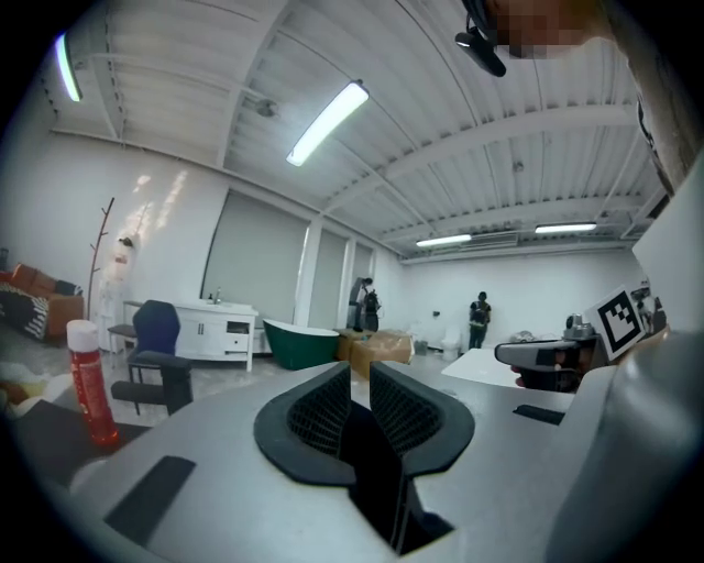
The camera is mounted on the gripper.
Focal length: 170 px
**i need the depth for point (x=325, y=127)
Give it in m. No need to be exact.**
1.2 meters

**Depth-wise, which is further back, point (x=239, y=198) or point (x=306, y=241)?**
Point (x=306, y=241)

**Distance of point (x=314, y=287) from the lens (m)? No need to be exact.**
3.3 meters

